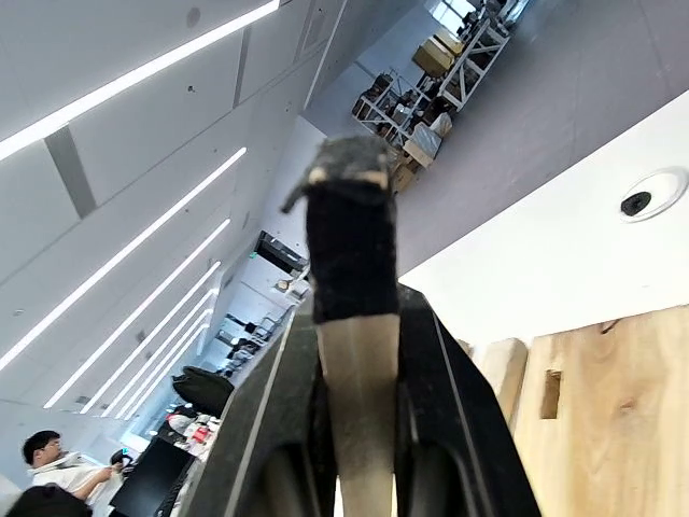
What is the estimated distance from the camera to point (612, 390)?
18.7 centimetres

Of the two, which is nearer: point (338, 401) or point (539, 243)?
point (338, 401)

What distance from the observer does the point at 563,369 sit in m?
0.219

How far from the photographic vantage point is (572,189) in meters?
0.379

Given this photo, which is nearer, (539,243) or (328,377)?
(328,377)

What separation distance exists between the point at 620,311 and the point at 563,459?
0.125m

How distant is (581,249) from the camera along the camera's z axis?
0.313m

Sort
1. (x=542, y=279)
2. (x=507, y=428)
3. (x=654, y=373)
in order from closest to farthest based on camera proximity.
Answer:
(x=507, y=428) < (x=654, y=373) < (x=542, y=279)

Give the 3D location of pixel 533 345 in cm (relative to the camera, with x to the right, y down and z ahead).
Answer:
(14.0, 5.4, 25.4)

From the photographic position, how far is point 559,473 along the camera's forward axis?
0.184 m

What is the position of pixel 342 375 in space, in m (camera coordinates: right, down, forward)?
(-0.002, 0.019, 0.061)

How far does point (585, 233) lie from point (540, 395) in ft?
0.616

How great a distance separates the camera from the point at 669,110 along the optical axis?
1.045ft

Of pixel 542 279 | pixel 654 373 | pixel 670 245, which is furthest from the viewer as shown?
pixel 542 279

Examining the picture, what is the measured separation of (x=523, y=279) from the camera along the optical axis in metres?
0.357

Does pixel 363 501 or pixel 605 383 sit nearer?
pixel 363 501

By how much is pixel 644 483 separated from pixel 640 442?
0.76 inches

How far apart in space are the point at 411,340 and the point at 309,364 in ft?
0.068

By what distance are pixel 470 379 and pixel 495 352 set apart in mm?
257

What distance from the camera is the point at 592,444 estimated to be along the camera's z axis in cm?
17.8

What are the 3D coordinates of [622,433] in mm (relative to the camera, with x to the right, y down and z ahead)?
(142, 83, 170)

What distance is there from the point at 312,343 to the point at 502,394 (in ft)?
0.785

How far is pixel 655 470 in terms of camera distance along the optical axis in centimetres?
14.9
